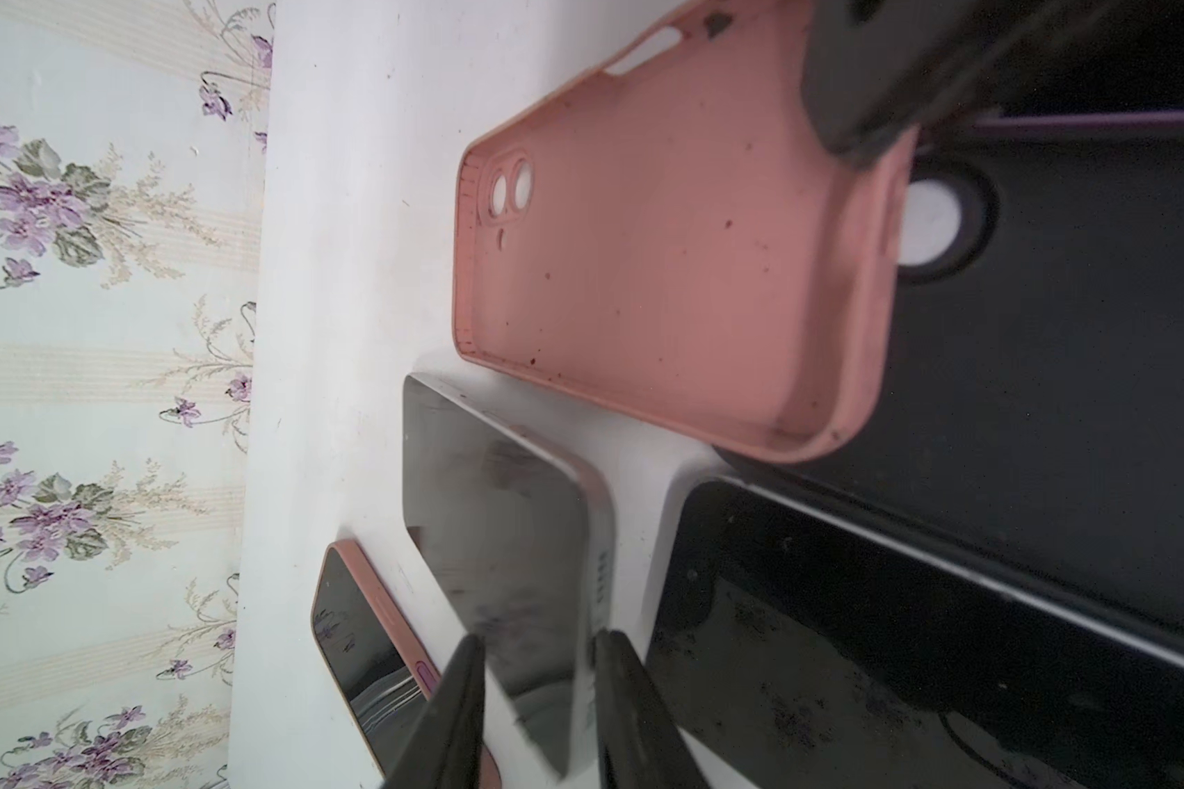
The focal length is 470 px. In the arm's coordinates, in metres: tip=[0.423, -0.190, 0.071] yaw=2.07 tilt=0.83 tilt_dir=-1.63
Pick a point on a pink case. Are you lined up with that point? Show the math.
Pink case: pixel (667, 269)
Going straight down, the gripper lands at: (666, 573)
Gap right in the picture ~ 0.010 m
Gap up in the picture ~ 0.074 m
Picture right, in the arm's axes = (cos(yaw), sin(yaw)) = (cos(2.07), sin(2.07)) = (-0.479, 0.878)
Picture up, in the arm's axes = (-sin(yaw), cos(yaw)) = (-0.878, -0.479)
Move = gap right * picture right + gap up * picture up = 0.010 * (-0.479, 0.878) + 0.074 * (-0.878, -0.479) = (-0.070, -0.027) m
Target = tip + move = (0.423, -0.190) + (-0.070, -0.027) = (0.353, -0.217) m
Length of the move = sqrt((-0.070)**2 + (-0.027)**2) = 0.075 m
Lined up (within 0.02 m)? 0.075 >= 0.02, so no
